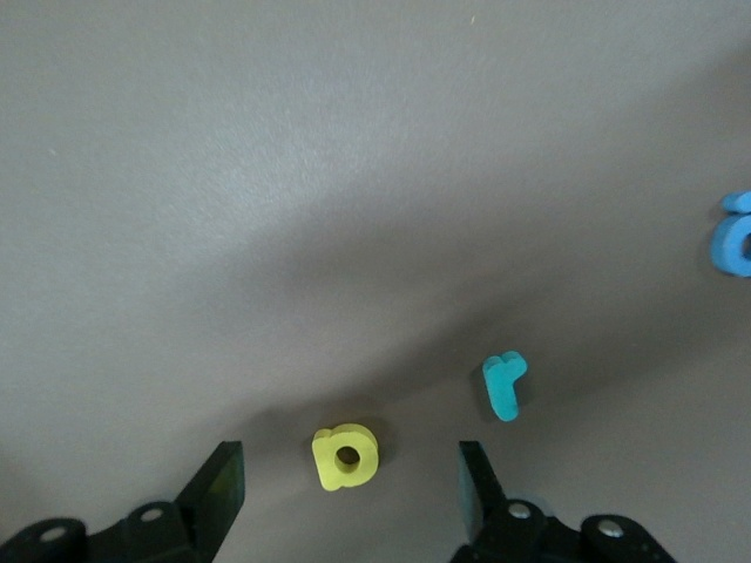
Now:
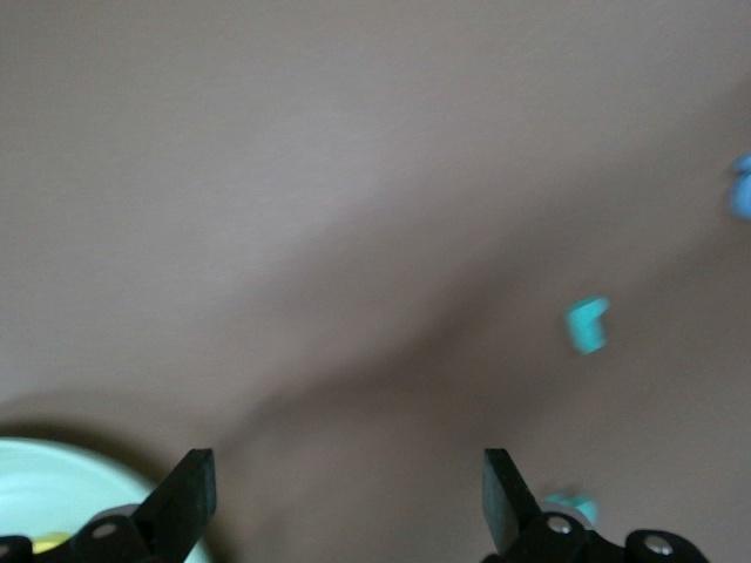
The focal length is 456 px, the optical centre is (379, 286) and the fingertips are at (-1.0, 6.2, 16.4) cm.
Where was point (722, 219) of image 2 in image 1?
[697, 273]
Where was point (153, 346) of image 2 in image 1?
out of view
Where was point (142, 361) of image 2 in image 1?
out of view
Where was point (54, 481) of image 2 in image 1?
out of view
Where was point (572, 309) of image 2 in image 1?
[490, 364]
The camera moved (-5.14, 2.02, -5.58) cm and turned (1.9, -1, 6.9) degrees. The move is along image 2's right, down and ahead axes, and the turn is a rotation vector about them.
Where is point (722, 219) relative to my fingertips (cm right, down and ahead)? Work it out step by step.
In image 1: (697, 273)
Lens distortion: small
With the camera's turn undone = (697, 273) rotated by (-1.9, 1, -6.9) degrees = (705, 249)
Disparity in y = 249 − 219 = 30 px
Pixels from centre = 249 − 286 = -37 px
Depth = (focal length × move down − pixels from centre × move ahead) ÷ disparity = (456 × 2.02 − (-37) × (-5.58)) ÷ 30 = (921.12 − 206.46) ÷ 30 = 714.66 ÷ 30 = 23.8 cm
Right of the camera ≈ 18.1 cm
Down from the camera ≈ -3.5 cm
Offset = (right, down, depth) − fingertips = (18.1, -3.5, 23.8) − (-1.0, 6.2, 16.4) = (19.1, -9.7, 7.4) cm
Would closing now pinch that exact spot? no
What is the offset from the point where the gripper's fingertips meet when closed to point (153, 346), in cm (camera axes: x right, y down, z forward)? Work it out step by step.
In image 1: out of view, so can't triangulate
Depth by eye ≈ 23.0 cm
Right of the camera = (x − centre x) × depth ÷ focal length = (153 − 379) × 23.0 ÷ 456 = -11.4 cm
Down from the camera = (y − centre y) × depth ÷ focal length = (346 − 286) × 23.0 ÷ 456 = 3.0 cm
Offset = (right, down, depth) − fingertips = (-11.4, 3.0, 23.0) − (-1.0, 6.2, 16.4) = (-10.4, -3.2, 6.6) cm
Would closing now pinch that exact spot? no
